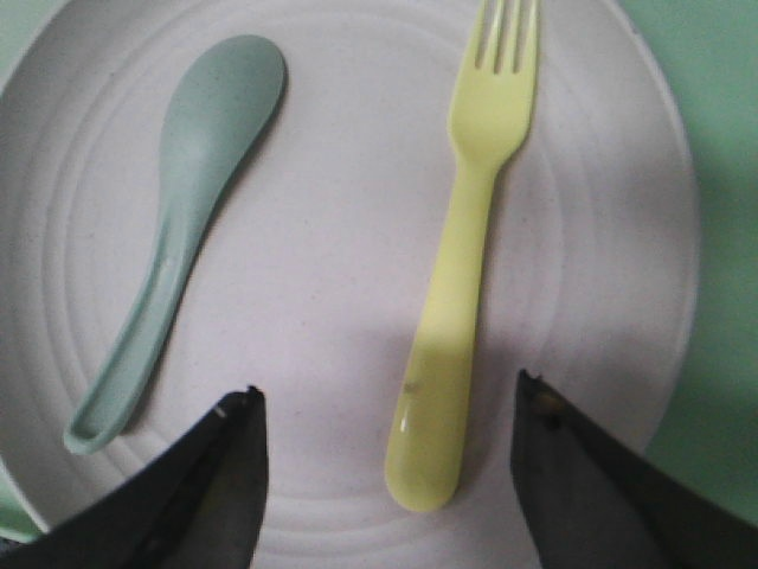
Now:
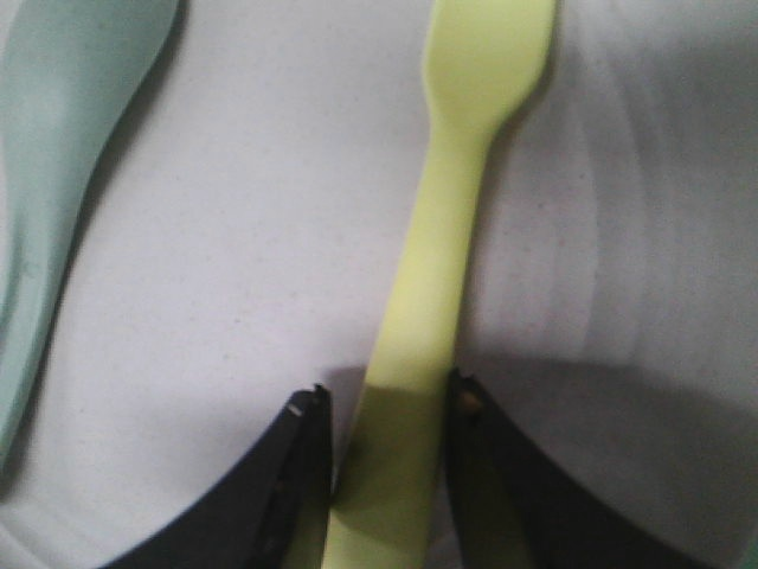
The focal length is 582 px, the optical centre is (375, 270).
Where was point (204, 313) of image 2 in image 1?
[289, 292]
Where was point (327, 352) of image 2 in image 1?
[376, 320]
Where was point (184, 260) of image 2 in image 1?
[276, 255]
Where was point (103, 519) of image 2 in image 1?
hidden
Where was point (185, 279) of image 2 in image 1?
[276, 268]
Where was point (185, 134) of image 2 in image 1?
[281, 170]
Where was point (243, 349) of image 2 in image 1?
[316, 317]
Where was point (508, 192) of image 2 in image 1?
[503, 210]
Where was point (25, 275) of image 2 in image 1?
[166, 263]
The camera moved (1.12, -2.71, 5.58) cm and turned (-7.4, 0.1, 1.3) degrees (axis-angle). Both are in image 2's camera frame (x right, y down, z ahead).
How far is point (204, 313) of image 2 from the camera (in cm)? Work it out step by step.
Same point in image 1: (289, 292)
Lens distortion: small
Corrected for the turn = (289, 292) rotated by (7.4, -0.1, -1.3) degrees = (287, 219)
Parallax in y = 219 - 313 = -94 px
Pixels from centre = 219 - 270 = -51 px
Depth = (focal length * move down - pixels from centre * move ahead) / parallax = (582 * (-2.71) - (-51) * 5.58) / (-94) = (-1577.22 - (-284.58)) / (-94) = -1292.64 / (-94) = 13.8 cm
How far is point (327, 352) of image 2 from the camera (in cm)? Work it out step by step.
Same point in image 1: (376, 320)
Lens distortion: small
Corrected for the turn = (376, 320) rotated by (7.4, -0.1, -1.3) degrees = (375, 245)
Parallax in y = 245 - 352 = -107 px
Pixels from centre = 245 - 270 = -25 px
Depth = (focal length * move down - pixels from centre * move ahead) / parallax = (582 * (-2.71) - (-25) * 5.58) / (-107) = (-1577.22 - (-139.5)) / (-107) = -1437.72 / (-107) = 13.4 cm
